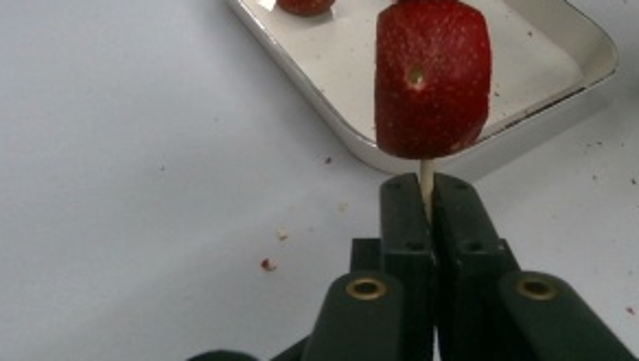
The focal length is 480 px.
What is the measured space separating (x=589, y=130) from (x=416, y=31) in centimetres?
16.3

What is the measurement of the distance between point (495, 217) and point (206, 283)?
9.8cm

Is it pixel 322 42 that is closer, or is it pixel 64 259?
pixel 64 259

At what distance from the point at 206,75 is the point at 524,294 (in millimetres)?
156

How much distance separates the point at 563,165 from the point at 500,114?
0.108ft

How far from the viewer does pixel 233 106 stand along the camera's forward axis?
0.594 feet

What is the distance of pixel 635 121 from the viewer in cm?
20.5

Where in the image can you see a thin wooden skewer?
(425,180)

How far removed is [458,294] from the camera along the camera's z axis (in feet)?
0.23

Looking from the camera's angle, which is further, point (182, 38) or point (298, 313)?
point (182, 38)

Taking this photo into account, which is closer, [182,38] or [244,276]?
[244,276]

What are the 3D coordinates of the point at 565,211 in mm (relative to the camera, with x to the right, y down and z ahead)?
(92, 11, 168)

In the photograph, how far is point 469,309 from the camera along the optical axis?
70mm

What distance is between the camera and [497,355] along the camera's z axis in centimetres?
6.4

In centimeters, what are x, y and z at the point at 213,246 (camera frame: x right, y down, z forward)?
(-3.1, 2.0, 14.6)

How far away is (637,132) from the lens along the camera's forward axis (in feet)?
0.66

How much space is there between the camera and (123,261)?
14.0cm

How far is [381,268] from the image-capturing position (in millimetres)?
77
